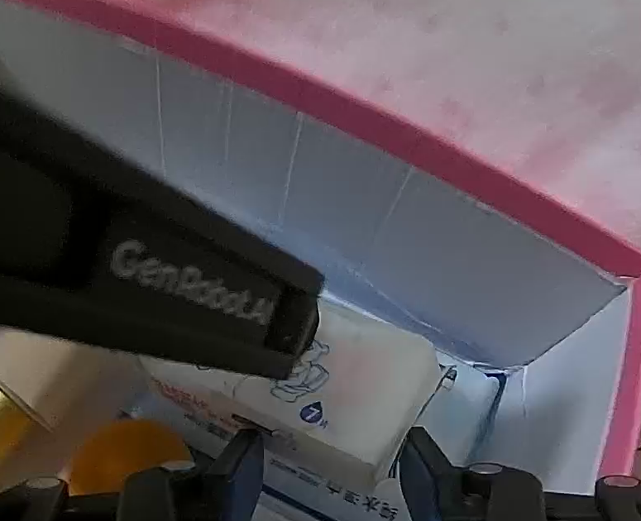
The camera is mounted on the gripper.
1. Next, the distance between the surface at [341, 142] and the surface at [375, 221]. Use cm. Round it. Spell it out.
Three centimetres
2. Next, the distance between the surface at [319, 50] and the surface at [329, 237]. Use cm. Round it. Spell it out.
Six centimetres
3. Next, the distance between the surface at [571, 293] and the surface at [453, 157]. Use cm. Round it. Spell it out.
Six centimetres
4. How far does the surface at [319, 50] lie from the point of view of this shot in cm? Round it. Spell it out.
Twenty centimetres
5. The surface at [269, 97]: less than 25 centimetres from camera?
Yes
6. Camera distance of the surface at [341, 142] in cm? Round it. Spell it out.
Seventeen centimetres
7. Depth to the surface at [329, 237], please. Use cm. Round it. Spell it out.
Twenty-one centimetres
